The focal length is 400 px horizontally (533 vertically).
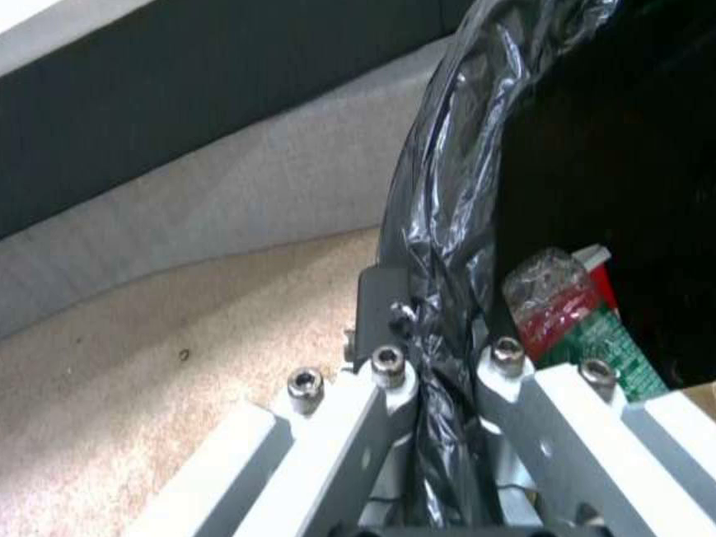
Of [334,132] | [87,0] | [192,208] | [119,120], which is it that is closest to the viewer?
[87,0]

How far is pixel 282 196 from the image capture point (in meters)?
0.570

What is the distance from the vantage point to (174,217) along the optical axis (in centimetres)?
59.6

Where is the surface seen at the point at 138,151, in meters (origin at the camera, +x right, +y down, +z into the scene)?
(-0.243, -0.097, 0.443)

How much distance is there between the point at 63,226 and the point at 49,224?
0.016 meters

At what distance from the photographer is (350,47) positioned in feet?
1.491

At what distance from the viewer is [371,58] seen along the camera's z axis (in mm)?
468

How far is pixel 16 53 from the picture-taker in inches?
13.45

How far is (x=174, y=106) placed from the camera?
16.85 inches

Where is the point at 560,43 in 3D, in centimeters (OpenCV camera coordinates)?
(6.3, -5.3, 12.2)

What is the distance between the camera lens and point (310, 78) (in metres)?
0.460

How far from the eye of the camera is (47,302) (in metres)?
0.665

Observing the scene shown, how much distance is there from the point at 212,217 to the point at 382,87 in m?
0.293

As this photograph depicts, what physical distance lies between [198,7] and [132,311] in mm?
410

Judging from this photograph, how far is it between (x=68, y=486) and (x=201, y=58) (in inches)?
16.98

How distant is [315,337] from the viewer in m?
0.528

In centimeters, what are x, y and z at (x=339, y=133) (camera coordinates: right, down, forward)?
(-2.3, -12.9, 50.9)

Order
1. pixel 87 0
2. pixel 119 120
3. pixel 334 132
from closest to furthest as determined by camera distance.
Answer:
pixel 87 0
pixel 119 120
pixel 334 132

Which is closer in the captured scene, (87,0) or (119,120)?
(87,0)

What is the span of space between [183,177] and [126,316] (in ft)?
0.709

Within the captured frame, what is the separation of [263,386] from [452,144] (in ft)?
1.441

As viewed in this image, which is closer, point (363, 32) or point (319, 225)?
point (363, 32)

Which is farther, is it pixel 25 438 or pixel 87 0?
pixel 25 438
